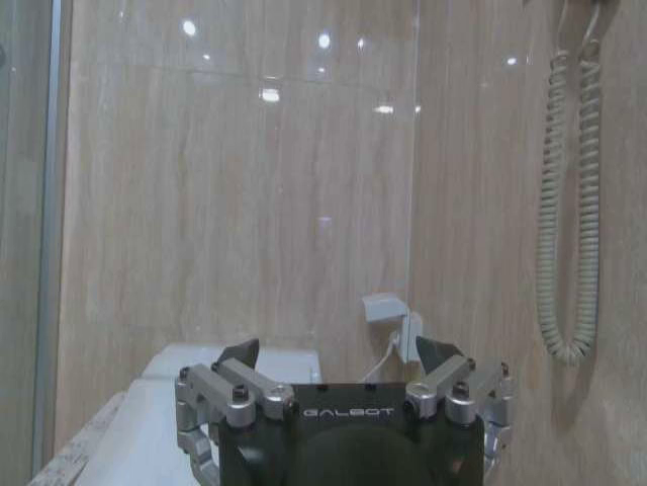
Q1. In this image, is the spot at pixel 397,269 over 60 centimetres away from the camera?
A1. yes

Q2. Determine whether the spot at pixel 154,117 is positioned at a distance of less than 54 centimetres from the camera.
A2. no

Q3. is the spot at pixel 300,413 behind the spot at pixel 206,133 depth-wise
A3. no

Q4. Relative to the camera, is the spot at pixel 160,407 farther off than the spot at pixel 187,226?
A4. no

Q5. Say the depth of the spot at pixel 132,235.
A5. 79.0 centimetres or so.

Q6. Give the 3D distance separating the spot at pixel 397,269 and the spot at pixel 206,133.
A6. It comes to 54.2 centimetres.

